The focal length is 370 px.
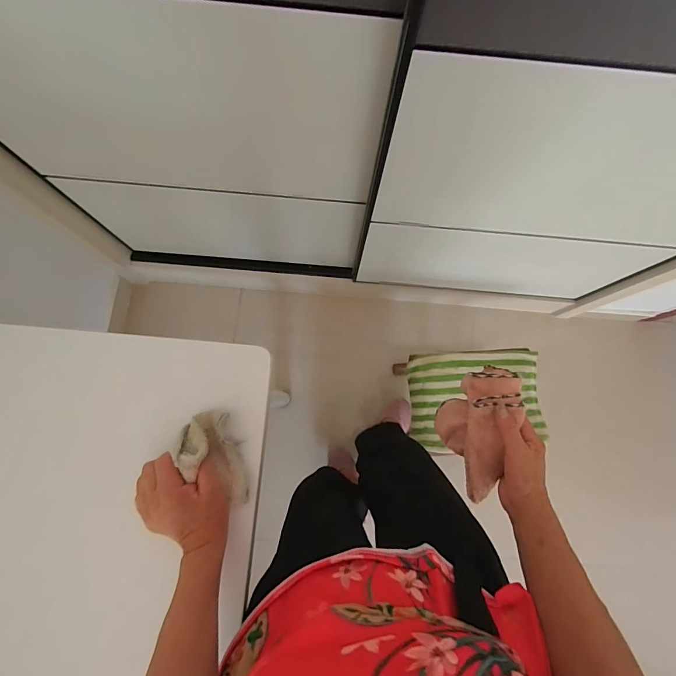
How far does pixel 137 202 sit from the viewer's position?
3.380ft

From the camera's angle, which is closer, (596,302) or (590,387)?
(596,302)

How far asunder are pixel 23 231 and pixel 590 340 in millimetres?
1877

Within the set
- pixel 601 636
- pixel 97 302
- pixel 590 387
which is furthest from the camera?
pixel 590 387

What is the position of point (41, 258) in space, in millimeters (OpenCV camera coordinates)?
(-753, -202, 932)

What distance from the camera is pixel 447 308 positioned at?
50.17 inches

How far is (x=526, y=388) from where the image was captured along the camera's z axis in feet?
3.177

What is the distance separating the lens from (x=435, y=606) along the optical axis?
324 mm

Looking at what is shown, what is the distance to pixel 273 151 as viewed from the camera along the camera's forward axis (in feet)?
3.018

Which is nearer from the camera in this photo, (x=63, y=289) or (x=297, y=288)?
(x=63, y=289)

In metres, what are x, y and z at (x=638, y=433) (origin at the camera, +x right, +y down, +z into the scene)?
(1.151, 0.364, 1.406)

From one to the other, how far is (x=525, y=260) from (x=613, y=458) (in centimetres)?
96.9

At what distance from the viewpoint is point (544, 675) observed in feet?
1.039

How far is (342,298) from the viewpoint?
4.187ft

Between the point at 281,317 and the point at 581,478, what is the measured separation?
1439 millimetres

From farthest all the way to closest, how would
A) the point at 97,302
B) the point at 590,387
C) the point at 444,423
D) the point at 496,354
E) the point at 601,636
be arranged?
1. the point at 590,387
2. the point at 97,302
3. the point at 496,354
4. the point at 444,423
5. the point at 601,636

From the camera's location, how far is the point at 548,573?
14.25 inches

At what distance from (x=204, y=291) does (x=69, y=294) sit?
37.7cm

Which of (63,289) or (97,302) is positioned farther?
(97,302)

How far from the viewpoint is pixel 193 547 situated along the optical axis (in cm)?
39.0

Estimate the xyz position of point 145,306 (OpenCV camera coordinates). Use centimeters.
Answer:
(-64.7, -10.7, 123.5)

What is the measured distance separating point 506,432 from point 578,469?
58.49 inches

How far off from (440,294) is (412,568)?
3.400ft
